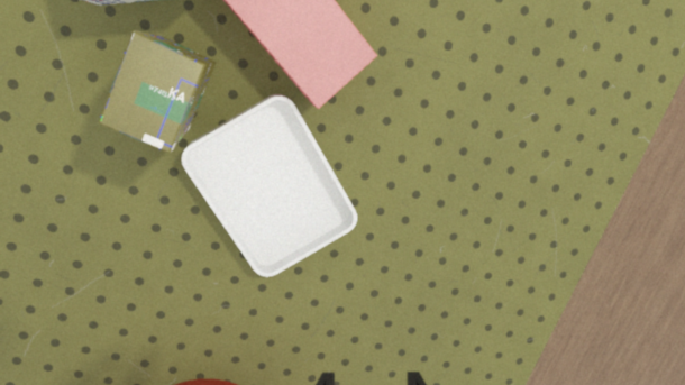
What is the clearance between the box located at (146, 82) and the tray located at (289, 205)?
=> 0.7 centimeters
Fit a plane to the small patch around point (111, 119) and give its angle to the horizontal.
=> 1 deg
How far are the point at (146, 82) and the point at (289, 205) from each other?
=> 13.4 centimeters
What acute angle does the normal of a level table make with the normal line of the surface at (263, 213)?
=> 0 deg
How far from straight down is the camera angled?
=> 16 deg
